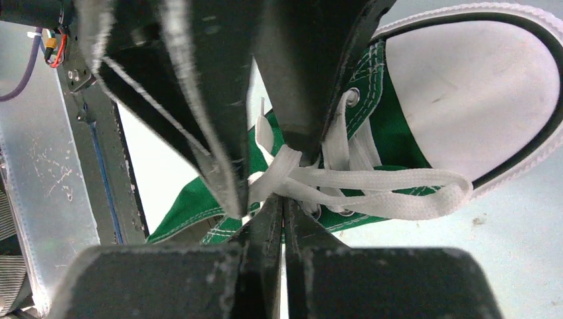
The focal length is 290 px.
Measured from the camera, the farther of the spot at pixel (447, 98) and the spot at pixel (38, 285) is the spot at pixel (38, 285).
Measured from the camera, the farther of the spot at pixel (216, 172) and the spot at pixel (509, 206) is the spot at pixel (509, 206).
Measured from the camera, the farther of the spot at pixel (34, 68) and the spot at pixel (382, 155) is the spot at pixel (34, 68).
